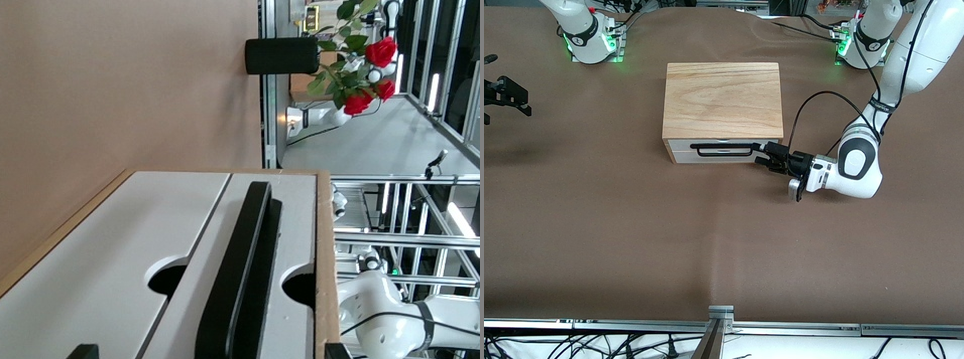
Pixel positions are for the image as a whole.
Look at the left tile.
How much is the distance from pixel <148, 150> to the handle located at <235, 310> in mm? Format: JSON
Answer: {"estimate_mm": 329}
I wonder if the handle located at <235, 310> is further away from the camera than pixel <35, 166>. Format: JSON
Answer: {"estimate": false}
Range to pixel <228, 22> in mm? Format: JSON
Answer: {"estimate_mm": 888}
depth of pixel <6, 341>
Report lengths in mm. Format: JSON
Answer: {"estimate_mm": 198}
